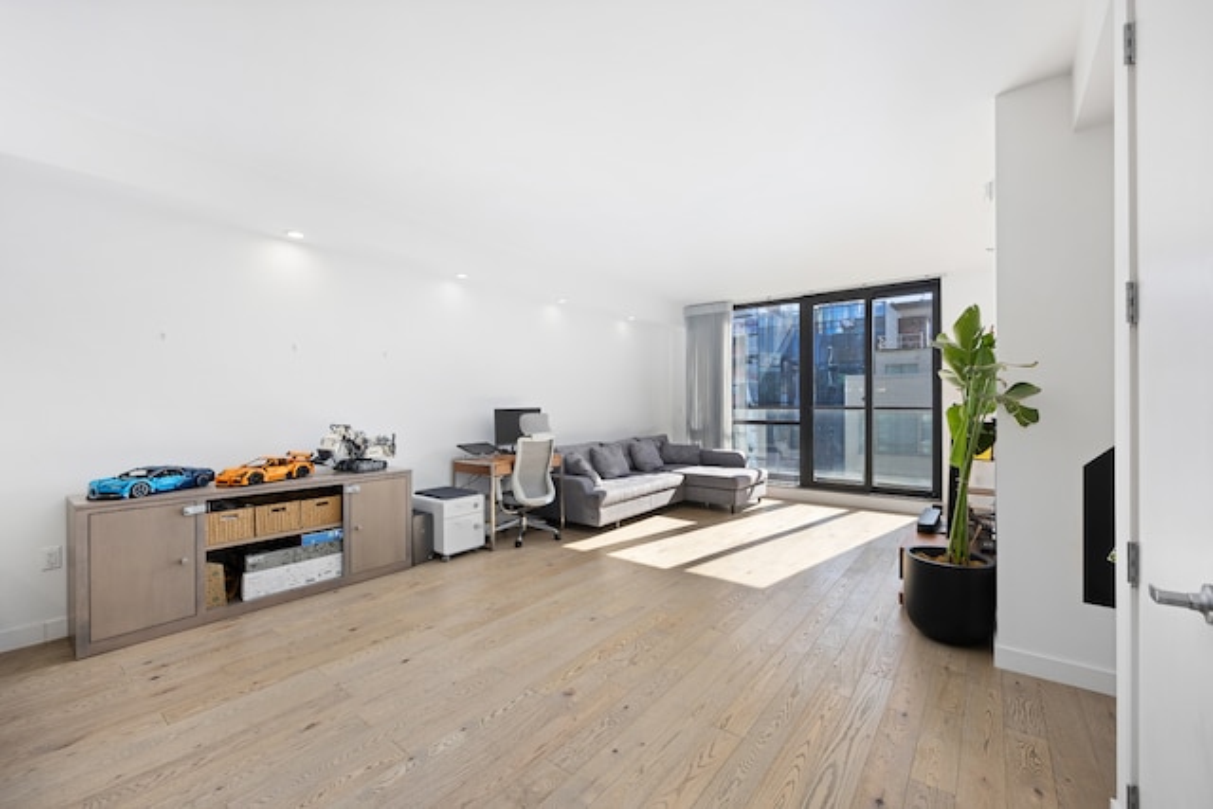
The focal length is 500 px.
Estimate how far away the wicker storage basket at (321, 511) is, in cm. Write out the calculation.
Endpoints: (300, 511), (341, 511)
Physical size ≈ 28.6 cm
Apparent size = 341 - 300 = 41 px
Distance from the camera = focal length * physical size / apparent size = 500 * 28.6 / 41 = 348.8 cm
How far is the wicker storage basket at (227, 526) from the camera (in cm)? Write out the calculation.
Endpoints: (205, 530), (255, 523)
Physical size ≈ 30.8 cm
Apparent size = sqrt((255 - 205)^2 + (530 - 523)^2) = 50 px
Distance from the camera = focal length * physical size / apparent size = 500 * 30.8 / 50 = 308.0 cm
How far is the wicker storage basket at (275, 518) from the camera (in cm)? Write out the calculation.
Endpoints: (254, 522), (300, 515)
Physical size ≈ 30.3 cm
Apparent size = sqrt((300 - 254)^2 + (522 - 515)^2) = 47 px
Distance from the camera = focal length * physical size / apparent size = 500 * 30.3 / 47 = 322.3 cm
